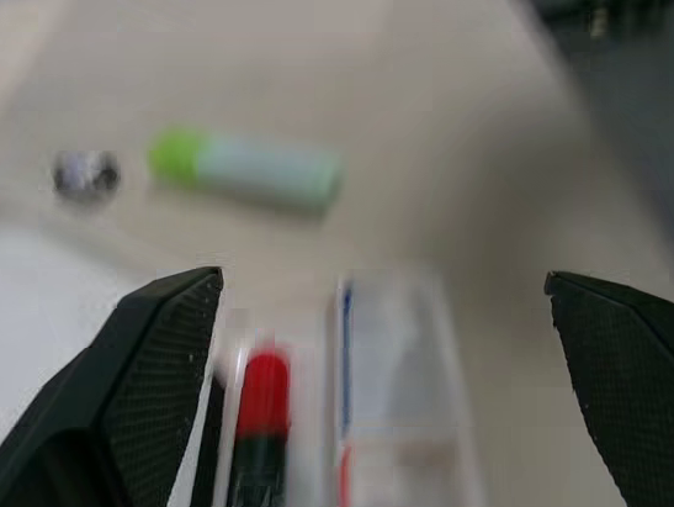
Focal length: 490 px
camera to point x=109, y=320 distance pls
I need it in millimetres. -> 72 mm
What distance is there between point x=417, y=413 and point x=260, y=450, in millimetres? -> 59 mm
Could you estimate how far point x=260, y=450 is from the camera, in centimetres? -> 17.8 cm
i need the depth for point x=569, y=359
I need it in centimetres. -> 9.2 cm
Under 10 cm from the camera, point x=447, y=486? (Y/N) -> N
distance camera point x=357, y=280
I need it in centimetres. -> 21.9 cm
